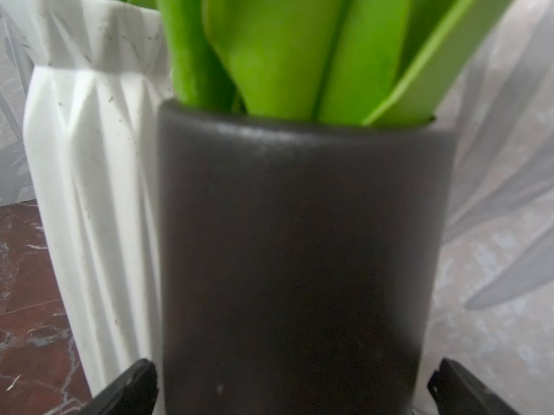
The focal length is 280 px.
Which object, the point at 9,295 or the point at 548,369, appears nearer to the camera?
the point at 548,369

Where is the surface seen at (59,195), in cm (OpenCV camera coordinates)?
(-9.7, -0.5, 13.4)

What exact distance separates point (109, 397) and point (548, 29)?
0.786 feet

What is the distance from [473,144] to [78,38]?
213mm

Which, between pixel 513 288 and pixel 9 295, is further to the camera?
pixel 9 295

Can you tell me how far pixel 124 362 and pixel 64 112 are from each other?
129mm

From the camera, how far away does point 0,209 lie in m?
0.503

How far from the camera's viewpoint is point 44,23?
0.373 ft

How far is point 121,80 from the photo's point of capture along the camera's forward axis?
12.9cm

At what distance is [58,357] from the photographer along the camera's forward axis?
10.10 inches

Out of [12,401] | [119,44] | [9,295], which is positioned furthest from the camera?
[9,295]

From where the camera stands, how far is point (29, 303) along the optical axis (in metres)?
0.313

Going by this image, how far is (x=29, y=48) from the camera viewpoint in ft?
0.407

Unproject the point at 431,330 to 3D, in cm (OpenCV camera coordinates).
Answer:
(12.4, 9.2, 22.0)

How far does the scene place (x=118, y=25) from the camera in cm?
11.9

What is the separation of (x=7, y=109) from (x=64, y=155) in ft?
1.971

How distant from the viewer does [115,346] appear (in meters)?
0.166

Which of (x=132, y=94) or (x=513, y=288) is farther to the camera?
(x=513, y=288)

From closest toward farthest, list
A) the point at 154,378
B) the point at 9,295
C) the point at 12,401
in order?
the point at 154,378, the point at 12,401, the point at 9,295

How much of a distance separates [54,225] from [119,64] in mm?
77

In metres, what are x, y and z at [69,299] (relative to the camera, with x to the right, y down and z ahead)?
(-0.111, 0.046, 0.160)

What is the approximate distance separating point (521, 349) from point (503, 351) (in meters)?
0.011

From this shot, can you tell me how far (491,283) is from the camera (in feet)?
0.611
